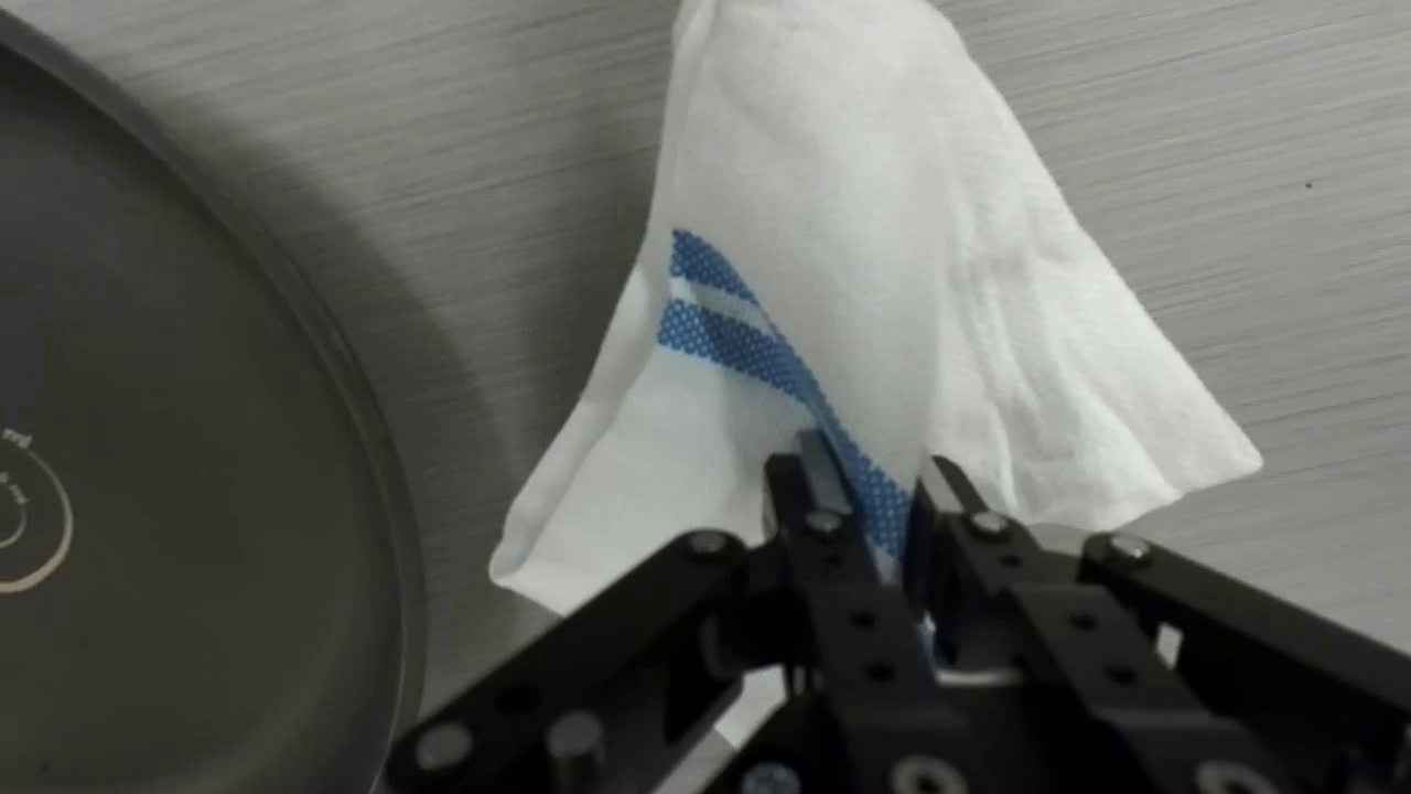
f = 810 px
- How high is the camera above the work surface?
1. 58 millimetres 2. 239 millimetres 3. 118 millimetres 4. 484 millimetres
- 2
